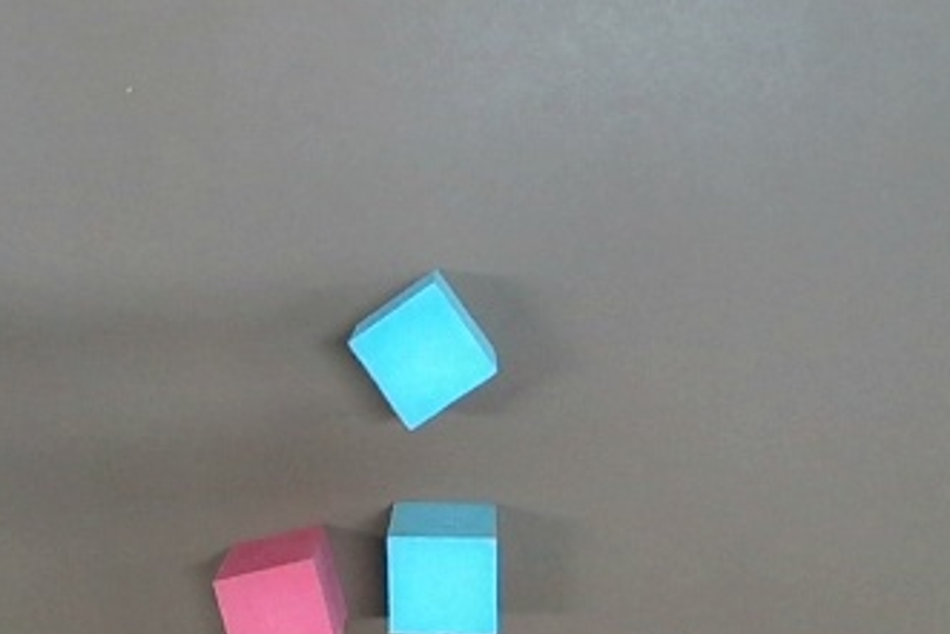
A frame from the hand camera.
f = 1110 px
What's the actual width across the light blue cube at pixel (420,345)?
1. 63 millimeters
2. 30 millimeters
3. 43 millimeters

1. 63 millimeters

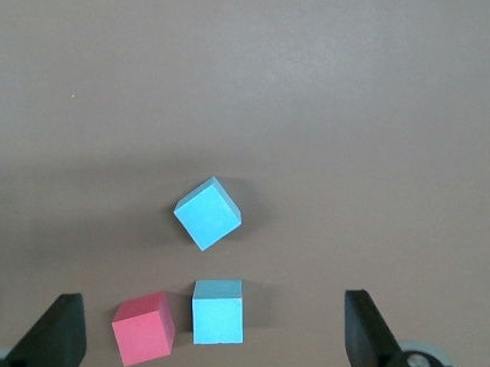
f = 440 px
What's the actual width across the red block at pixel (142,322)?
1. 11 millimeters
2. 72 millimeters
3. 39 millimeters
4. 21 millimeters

2. 72 millimeters

